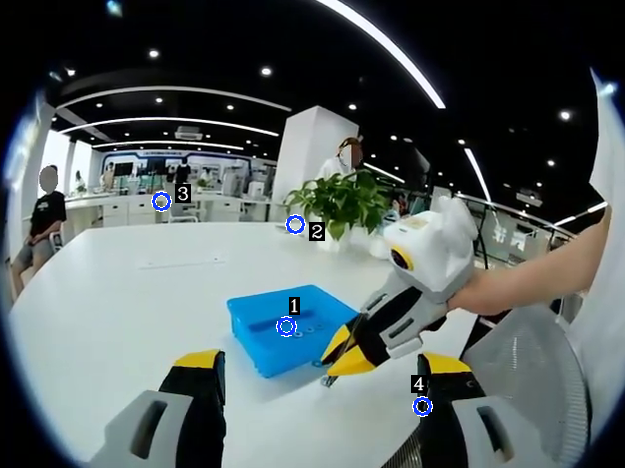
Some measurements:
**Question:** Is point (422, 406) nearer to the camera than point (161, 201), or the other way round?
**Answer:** point (422, 406)

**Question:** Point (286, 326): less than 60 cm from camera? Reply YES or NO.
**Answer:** YES

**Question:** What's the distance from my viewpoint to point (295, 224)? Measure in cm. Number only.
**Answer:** 130.1

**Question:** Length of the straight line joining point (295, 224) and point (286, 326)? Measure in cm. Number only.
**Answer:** 100.9

